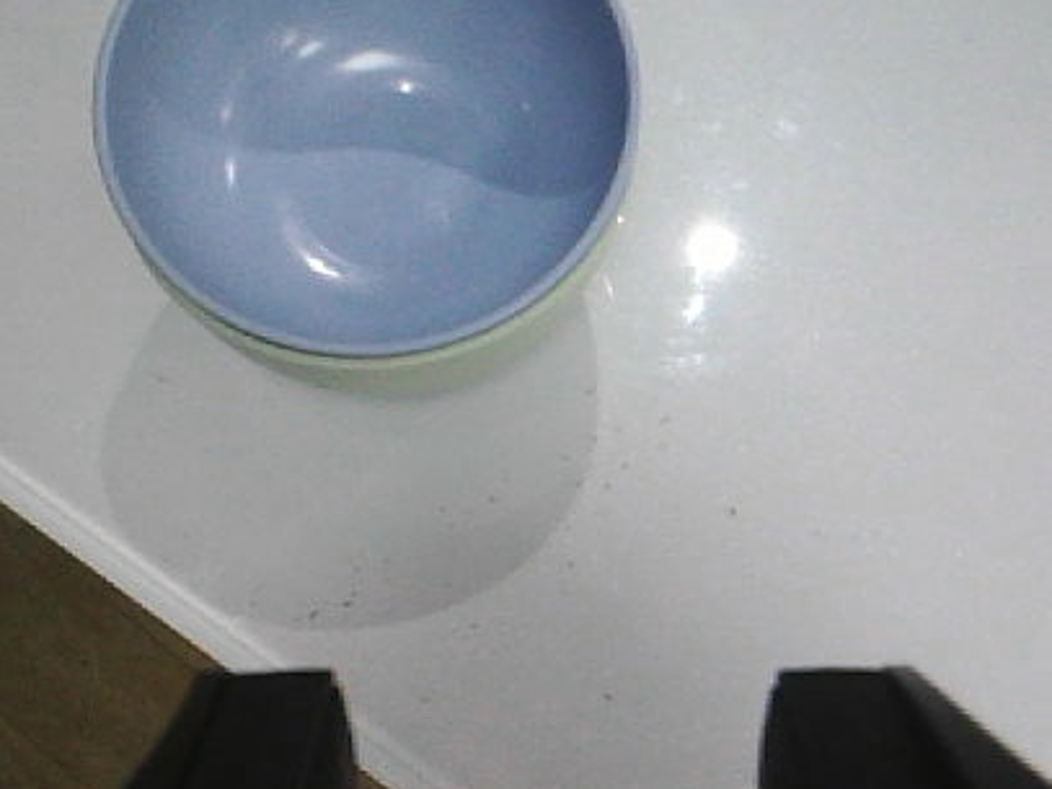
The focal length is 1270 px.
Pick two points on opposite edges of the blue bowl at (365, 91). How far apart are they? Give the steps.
Physical size ≈ 13.3 cm
Edges: (96, 107), (634, 107)
Size in pixels = 634 − 96 = 538 px
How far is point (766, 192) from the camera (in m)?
0.393
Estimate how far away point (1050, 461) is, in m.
0.353
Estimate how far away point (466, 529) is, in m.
0.348
